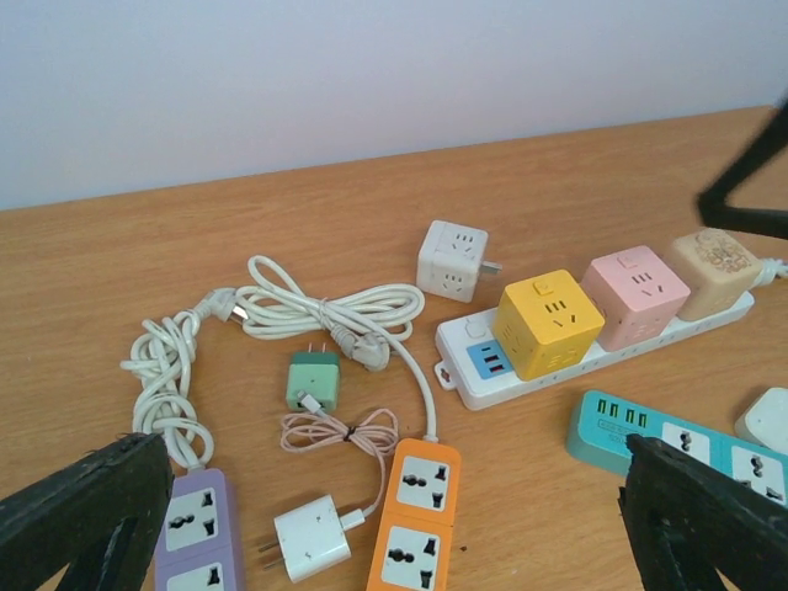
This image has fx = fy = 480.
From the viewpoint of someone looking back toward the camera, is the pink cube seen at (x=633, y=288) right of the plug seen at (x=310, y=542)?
No
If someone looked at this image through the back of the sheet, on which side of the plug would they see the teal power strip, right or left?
Left
